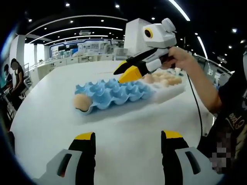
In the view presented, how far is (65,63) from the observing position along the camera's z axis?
1.846 metres

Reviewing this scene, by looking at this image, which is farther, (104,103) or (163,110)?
(163,110)

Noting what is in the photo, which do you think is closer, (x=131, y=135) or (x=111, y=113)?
(x=131, y=135)

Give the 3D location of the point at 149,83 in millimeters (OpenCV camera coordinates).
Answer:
(87, -38, 298)

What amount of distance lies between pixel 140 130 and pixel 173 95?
0.231m

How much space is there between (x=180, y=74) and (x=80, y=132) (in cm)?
104.7

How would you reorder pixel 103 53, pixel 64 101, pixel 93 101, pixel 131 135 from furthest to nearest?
pixel 103 53 > pixel 64 101 > pixel 93 101 > pixel 131 135

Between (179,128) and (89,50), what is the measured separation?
11.473ft

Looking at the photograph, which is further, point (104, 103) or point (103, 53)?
point (103, 53)

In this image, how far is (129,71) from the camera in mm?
157

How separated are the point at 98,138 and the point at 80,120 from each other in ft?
0.212

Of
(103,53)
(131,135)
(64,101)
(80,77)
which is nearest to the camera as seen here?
(131,135)

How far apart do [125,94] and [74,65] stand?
2.818ft

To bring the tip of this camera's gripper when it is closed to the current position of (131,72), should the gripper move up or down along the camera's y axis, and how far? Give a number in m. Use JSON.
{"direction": "up", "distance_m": 0.093}

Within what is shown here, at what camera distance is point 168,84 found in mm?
307

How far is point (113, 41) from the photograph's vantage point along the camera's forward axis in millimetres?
4818

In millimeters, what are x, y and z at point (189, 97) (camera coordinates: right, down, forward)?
(301, 15, 304)

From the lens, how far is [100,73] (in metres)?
0.479

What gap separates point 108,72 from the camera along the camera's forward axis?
509 mm

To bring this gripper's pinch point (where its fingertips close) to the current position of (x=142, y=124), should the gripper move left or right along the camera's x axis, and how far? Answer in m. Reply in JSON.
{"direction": "right", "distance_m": 0.038}

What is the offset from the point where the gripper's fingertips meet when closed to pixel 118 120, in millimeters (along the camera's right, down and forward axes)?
(-16, 9, 49)

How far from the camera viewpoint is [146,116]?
0.189 m

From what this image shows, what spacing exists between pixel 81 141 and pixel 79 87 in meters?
0.211

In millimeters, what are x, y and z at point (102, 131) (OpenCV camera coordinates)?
(-47, 74, 144)

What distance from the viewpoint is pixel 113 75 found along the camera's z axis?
1.475 feet

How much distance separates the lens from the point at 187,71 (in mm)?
184

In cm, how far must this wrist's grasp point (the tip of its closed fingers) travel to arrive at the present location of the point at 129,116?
6.5
